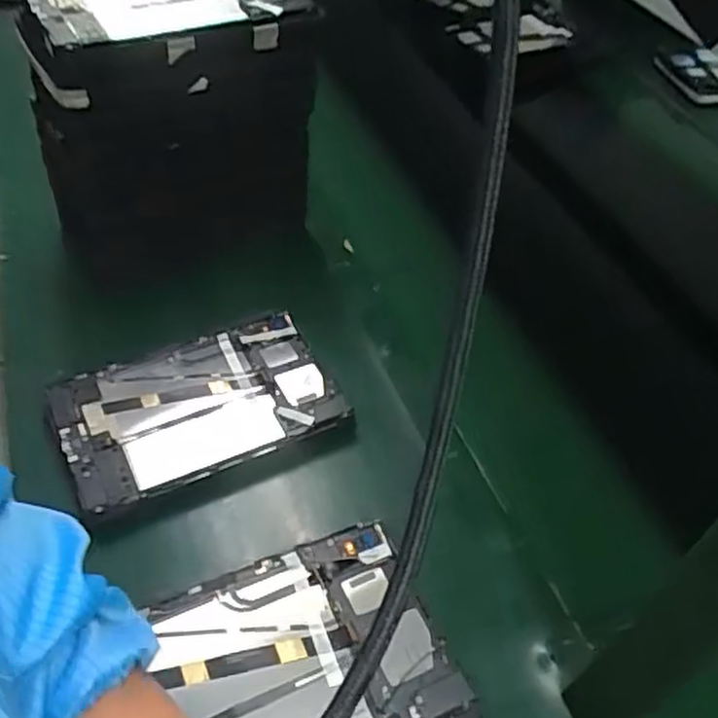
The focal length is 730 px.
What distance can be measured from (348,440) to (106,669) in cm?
33.1

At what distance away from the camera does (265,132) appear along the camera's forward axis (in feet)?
2.15

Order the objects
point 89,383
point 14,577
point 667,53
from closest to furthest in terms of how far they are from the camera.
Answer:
point 14,577
point 89,383
point 667,53

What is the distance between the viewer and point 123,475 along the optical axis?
0.58 meters

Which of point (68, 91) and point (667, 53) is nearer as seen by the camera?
point (68, 91)

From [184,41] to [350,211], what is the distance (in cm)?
30.3

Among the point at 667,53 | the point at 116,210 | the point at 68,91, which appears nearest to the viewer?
the point at 68,91

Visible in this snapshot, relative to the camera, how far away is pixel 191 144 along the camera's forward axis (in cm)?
64.3

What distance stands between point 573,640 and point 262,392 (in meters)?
0.32

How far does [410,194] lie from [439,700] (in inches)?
22.05

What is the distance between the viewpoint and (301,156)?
26.64 inches

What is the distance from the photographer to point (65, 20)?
57.3 centimetres

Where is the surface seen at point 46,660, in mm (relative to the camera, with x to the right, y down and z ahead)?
(-136, 131, 316)

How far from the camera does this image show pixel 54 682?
31.7 centimetres

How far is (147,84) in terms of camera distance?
0.60m

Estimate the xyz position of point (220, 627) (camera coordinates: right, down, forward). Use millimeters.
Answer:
(-92, 178, 483)

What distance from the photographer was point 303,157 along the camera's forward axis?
0.68 metres

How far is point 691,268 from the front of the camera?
3.860 ft

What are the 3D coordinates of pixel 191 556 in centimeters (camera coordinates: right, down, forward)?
(-13.7, 16.0, 59.1)

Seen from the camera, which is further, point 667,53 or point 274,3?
point 667,53

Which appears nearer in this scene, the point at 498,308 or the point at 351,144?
the point at 351,144

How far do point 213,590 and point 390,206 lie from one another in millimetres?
501

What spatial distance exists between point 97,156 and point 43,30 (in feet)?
0.37
